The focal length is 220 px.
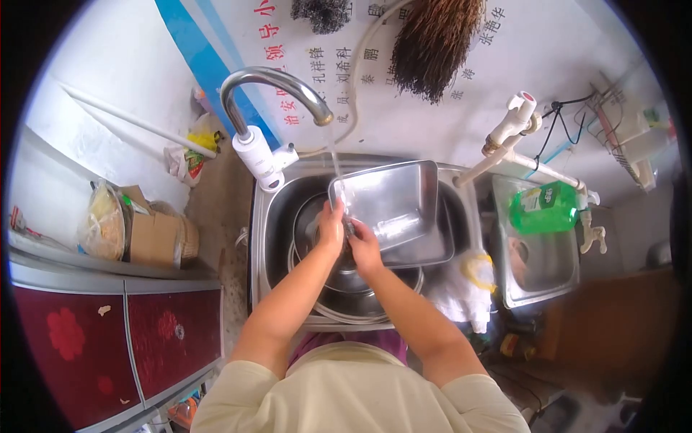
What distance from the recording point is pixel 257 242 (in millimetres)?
445

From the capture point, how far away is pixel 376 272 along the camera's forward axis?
0.403m

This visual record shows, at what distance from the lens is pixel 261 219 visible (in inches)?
18.10

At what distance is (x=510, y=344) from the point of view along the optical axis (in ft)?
3.466

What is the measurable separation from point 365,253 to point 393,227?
0.156 meters

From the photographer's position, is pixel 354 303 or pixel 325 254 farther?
pixel 354 303

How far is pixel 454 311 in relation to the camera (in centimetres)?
43.0

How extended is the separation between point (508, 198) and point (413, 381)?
1.835 ft

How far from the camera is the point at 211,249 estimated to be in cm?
125.4

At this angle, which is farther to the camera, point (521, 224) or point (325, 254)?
point (521, 224)

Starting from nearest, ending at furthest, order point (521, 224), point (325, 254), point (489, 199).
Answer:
point (325, 254)
point (521, 224)
point (489, 199)

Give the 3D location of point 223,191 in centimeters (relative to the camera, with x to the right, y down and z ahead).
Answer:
(-85.5, -25.5, 132.1)

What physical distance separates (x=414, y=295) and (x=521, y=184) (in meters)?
0.537

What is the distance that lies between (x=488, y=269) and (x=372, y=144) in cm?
38.7

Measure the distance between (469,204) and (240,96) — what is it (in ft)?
1.790

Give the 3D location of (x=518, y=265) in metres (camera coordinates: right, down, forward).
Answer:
(0.558, 0.121, 0.570)

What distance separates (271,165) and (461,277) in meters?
0.463

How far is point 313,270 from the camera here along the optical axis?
38.5 cm

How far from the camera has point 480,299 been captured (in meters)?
0.418

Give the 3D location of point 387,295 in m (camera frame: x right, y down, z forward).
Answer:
(0.066, 0.114, 0.370)

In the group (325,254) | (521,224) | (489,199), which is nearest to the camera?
(325,254)

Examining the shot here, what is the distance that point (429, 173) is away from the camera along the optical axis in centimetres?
48.7

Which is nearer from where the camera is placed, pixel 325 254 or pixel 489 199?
pixel 325 254
